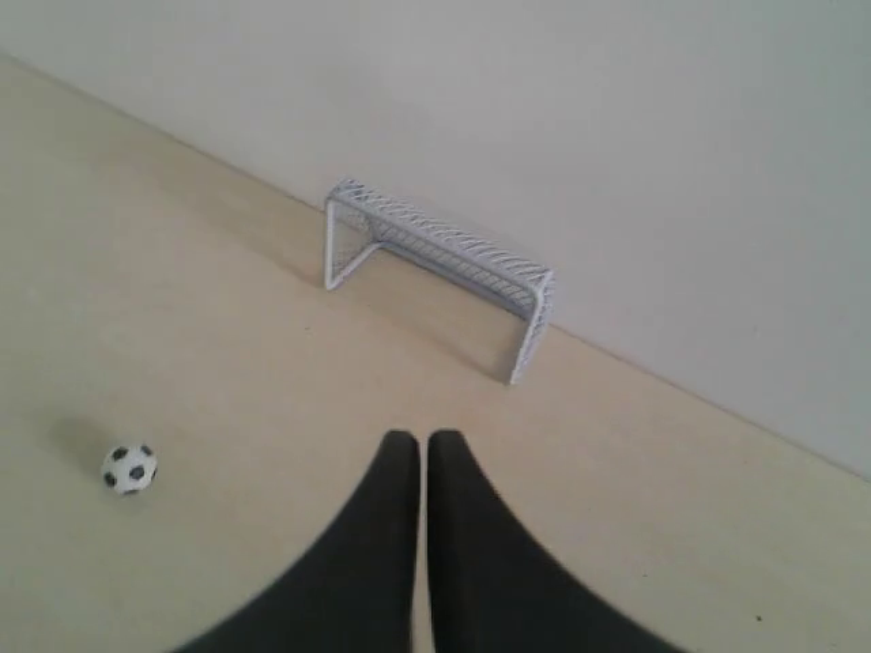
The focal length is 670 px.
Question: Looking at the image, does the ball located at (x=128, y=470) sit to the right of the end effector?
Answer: No

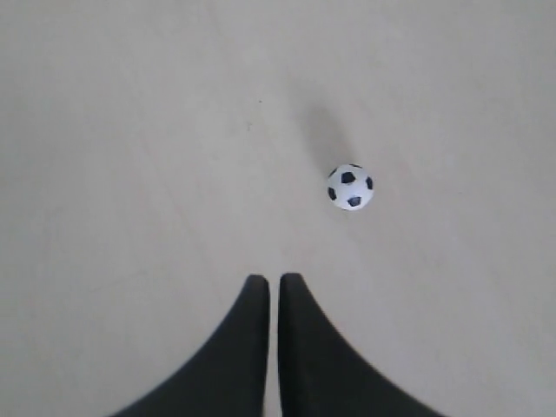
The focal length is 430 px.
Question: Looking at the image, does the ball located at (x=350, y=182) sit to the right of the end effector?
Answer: Yes

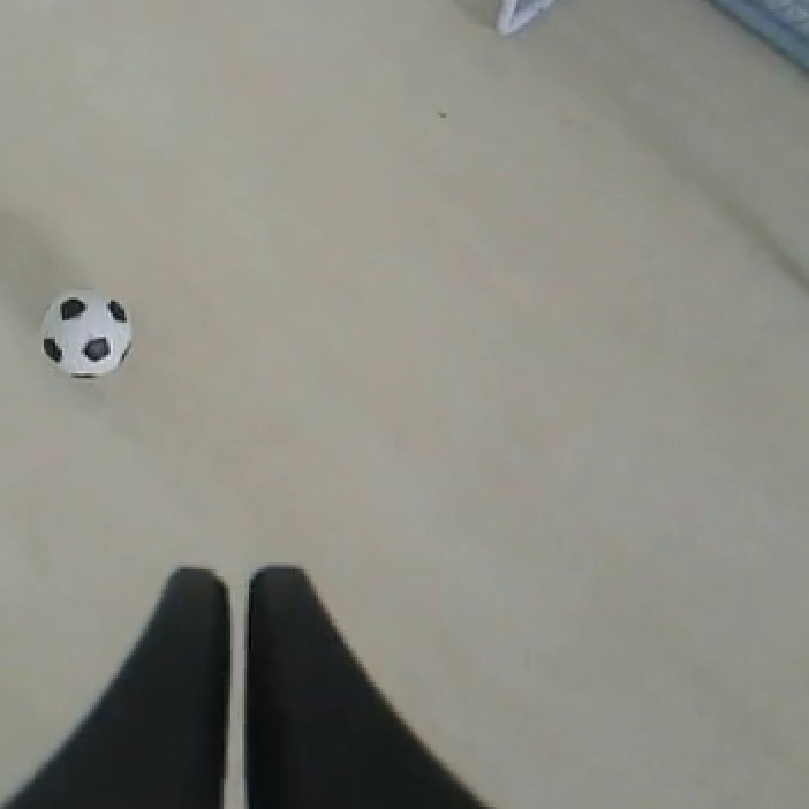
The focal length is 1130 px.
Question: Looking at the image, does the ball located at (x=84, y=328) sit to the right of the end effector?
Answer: No

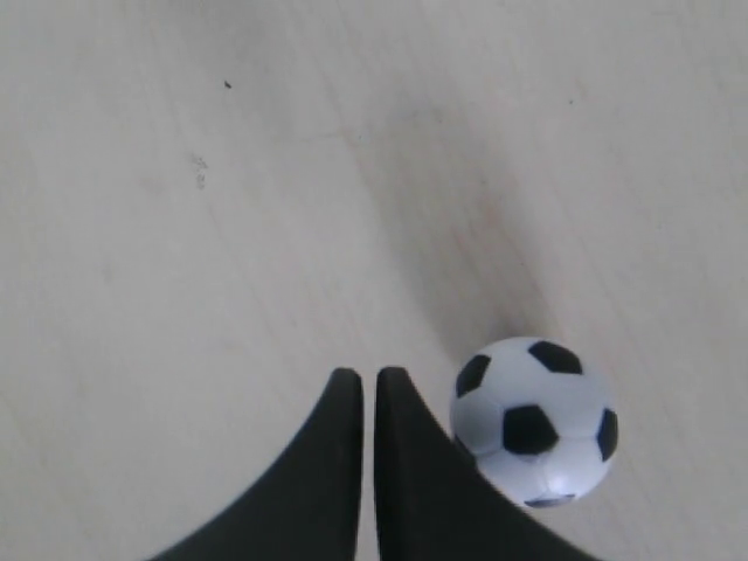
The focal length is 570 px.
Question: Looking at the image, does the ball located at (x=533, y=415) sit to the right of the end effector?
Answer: Yes

